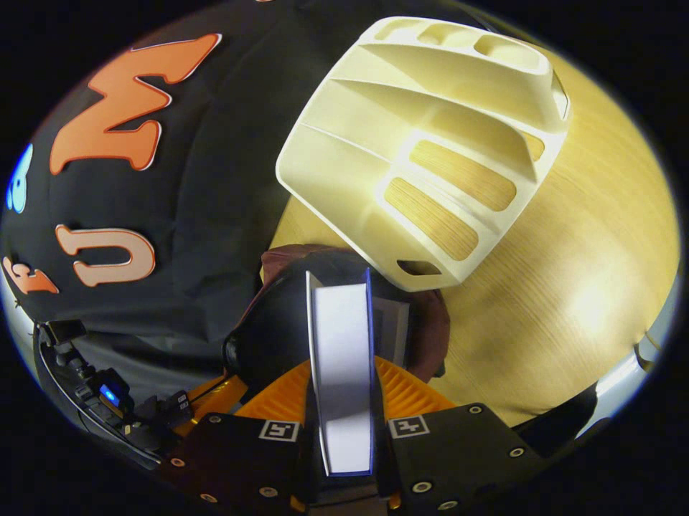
Query: Is the surface at 359,437 nearer than 0.039 meters to the camera or not?
(A) Yes
(B) No
Result: (B)
Query: Compare the depth of the surface at 156,314 and the surface at 341,357; which is closer to the camera?
(A) the surface at 156,314
(B) the surface at 341,357
Result: (B)
Query: What's the depth of the surface at 432,127 in this frame?
(A) 0.140 meters
(B) 0.285 meters
(C) 0.578 meters
Result: (B)
Query: What's the camera depth reading for the surface at 416,249?
(A) 0.293 meters
(B) 0.147 meters
Result: (A)
Query: what depth is the surface at 277,140 at
(A) 0.808 meters
(B) 0.446 meters
Result: (B)
Query: What's the z-distance of the surface at 347,380 from the camera?
(A) 0.320 meters
(B) 0.182 meters
(C) 0.059 meters
(D) 0.104 meters
Result: (D)
